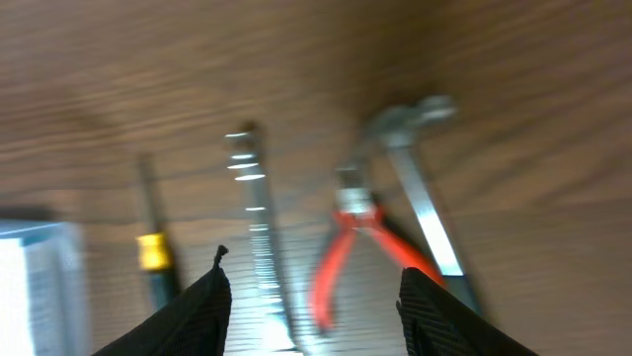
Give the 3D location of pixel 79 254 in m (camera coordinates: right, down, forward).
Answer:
(-0.168, 0.056, 0.229)

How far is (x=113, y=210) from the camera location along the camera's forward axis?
0.222 meters

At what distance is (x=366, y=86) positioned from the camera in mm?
191

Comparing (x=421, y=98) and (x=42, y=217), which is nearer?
(x=421, y=98)

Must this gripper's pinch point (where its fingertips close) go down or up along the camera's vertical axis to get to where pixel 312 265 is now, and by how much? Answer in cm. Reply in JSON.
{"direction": "down", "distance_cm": 2.2}

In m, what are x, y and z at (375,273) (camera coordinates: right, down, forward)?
(0.039, 0.061, 0.201)

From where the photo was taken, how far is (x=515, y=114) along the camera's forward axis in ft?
0.595

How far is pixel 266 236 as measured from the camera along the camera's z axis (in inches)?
8.20

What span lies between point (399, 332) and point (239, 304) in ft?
0.347

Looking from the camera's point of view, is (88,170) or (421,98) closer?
(421,98)

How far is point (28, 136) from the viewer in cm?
22.6

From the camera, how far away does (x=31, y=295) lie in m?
0.228

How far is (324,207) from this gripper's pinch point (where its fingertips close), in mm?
108

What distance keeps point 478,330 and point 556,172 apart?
16.3cm

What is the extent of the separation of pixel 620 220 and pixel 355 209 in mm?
148

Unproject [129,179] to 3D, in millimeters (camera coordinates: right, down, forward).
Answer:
(-125, 2, 218)

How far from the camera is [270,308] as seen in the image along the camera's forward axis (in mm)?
212

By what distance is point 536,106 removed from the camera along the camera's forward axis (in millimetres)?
180

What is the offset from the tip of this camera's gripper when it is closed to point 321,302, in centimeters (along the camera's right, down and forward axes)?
(0.6, 4.6, 11.2)

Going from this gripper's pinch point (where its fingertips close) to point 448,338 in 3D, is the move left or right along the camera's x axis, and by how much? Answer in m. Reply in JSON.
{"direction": "right", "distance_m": 0.028}

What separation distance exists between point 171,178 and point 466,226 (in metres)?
0.190

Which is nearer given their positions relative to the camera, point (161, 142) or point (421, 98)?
point (421, 98)

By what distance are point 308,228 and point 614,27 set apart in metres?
0.202

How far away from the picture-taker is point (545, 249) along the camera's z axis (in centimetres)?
18.5

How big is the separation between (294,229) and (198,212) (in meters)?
0.066
